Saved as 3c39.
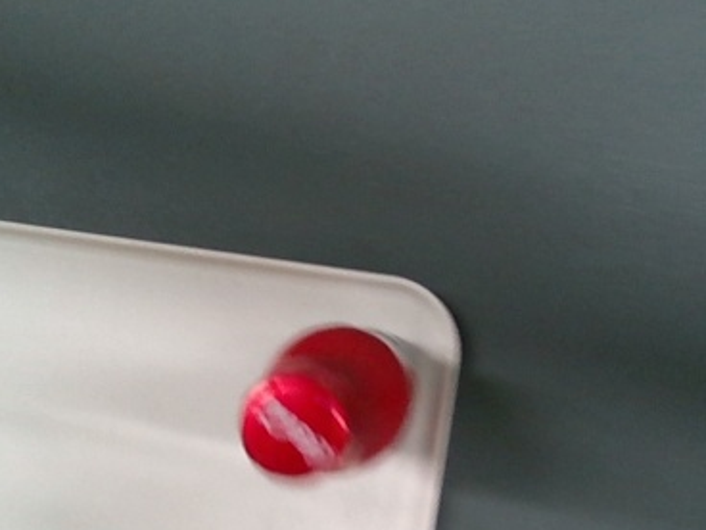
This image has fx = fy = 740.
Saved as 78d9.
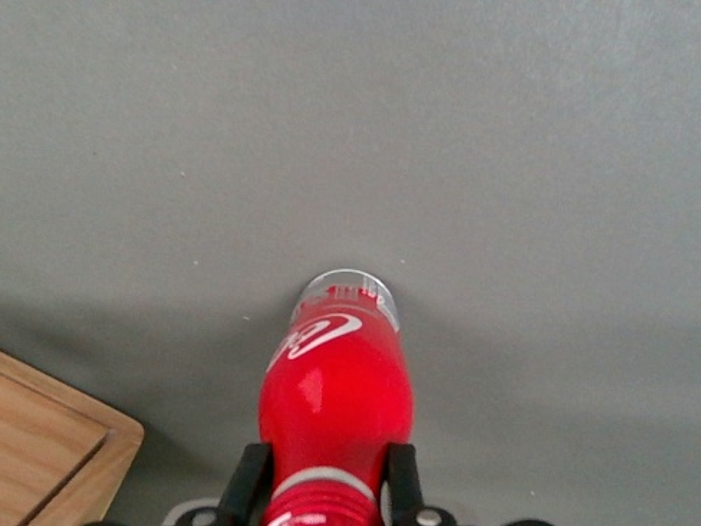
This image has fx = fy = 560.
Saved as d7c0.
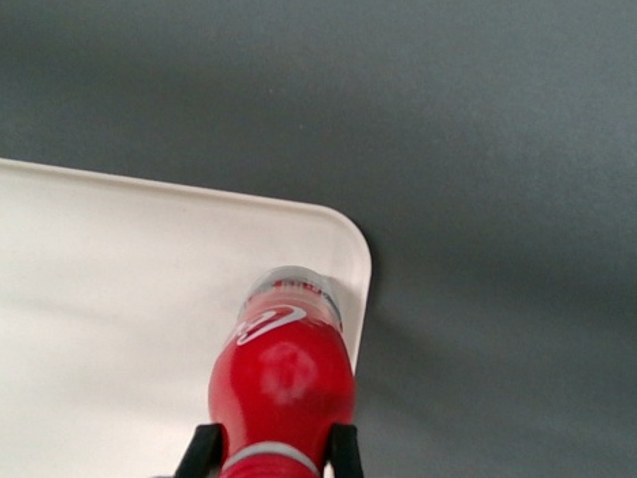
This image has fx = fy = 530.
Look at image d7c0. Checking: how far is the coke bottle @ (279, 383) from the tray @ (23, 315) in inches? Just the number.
8.9

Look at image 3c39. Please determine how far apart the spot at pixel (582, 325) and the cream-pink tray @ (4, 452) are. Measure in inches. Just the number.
11.8

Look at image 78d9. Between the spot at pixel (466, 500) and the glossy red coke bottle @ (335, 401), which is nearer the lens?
glossy red coke bottle @ (335, 401)

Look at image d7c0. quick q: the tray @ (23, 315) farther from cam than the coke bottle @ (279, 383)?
Yes

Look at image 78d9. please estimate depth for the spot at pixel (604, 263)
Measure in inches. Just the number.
11.4

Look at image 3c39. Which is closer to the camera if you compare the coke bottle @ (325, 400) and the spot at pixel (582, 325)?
coke bottle @ (325, 400)

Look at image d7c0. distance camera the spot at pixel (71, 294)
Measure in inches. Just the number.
12.2

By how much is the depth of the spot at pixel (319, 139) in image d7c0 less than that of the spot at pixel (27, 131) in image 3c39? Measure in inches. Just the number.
3.3

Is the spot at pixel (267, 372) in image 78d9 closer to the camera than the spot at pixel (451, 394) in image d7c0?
Yes

